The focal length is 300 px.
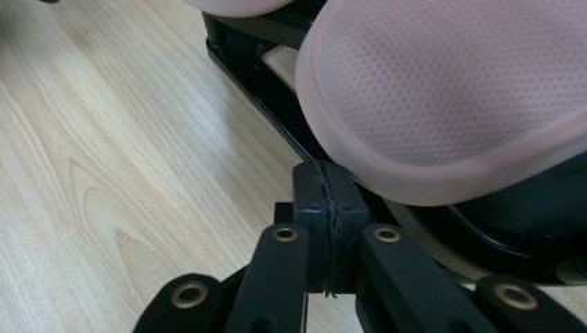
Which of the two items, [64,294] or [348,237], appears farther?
[64,294]

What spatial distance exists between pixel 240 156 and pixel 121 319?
0.431 feet

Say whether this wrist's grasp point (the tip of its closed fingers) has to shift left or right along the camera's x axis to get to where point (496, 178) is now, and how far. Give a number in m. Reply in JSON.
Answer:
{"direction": "right", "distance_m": 0.050}

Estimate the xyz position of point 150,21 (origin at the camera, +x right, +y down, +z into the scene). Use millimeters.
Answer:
(-135, -137, 283)

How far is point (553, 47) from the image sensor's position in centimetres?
10.1

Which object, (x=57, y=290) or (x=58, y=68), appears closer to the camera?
(x=57, y=290)

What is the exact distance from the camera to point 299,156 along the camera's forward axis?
0.231m

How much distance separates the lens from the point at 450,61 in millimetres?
108

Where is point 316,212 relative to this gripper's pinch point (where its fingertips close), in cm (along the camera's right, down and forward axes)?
(-0.3, 0.6, -3.2)

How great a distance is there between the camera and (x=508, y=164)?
0.095 m

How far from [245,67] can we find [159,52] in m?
0.085

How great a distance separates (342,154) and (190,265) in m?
0.146

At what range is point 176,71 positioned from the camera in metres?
0.261

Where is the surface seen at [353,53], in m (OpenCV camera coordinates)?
(0.024, -0.045, 0.120)

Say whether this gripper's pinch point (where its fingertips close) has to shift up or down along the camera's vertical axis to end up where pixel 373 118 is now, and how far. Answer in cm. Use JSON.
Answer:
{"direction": "up", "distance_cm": 2.4}

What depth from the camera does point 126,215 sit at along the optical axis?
0.212 meters

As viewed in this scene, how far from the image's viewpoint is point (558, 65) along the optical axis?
9.0 centimetres

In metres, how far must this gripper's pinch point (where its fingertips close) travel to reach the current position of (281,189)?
0.112

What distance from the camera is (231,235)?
20.8 centimetres

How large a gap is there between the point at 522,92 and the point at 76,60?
0.322m

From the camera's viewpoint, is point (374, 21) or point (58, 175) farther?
point (58, 175)

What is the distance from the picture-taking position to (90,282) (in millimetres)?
195

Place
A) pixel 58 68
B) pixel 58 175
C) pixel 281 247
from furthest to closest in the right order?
pixel 58 68 > pixel 58 175 > pixel 281 247

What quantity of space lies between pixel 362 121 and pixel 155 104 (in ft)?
0.677

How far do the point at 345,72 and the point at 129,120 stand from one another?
0.199 meters

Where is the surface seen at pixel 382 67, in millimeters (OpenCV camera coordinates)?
(34, -38, 115)

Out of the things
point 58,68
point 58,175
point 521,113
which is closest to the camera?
point 521,113
